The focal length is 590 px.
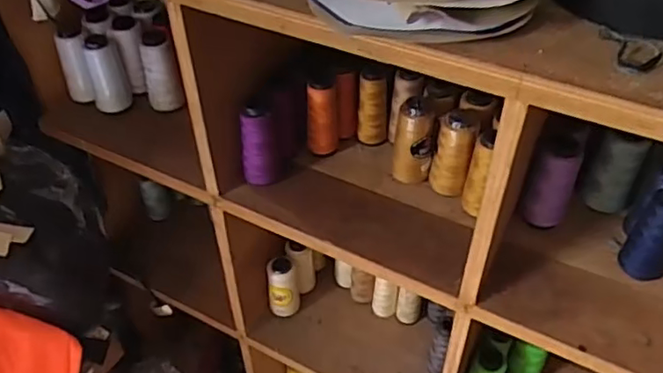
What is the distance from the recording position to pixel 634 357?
58.8 centimetres

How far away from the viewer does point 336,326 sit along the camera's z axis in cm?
99.1

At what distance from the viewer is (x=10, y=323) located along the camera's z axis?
31.80 inches

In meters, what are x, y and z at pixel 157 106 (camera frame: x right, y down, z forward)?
(-0.255, -0.117, 0.866)

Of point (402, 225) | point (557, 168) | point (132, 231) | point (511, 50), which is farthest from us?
point (132, 231)

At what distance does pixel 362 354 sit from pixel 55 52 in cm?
65.2

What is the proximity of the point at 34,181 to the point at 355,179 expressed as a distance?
1.517 feet

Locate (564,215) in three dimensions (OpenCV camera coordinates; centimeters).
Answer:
(28.5, 3.6, 72.2)

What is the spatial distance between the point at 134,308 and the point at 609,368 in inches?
37.51

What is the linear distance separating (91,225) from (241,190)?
28.3 centimetres

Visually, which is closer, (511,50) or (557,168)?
(511,50)

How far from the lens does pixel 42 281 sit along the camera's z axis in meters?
0.821

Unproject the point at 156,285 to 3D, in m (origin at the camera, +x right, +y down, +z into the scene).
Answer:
(-0.311, 0.176, 1.052)

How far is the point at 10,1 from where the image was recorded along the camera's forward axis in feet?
2.571

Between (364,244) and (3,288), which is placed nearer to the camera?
(364,244)

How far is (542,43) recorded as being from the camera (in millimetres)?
466

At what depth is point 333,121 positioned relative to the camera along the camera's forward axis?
780 millimetres

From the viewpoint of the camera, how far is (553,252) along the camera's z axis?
69.8 centimetres

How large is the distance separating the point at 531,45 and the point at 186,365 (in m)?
1.021

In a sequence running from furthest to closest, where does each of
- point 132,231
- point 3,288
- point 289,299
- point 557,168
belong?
point 132,231
point 289,299
point 3,288
point 557,168

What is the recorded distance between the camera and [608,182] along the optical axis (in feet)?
2.270

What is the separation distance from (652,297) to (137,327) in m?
0.977

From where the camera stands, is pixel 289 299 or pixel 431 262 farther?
pixel 289 299
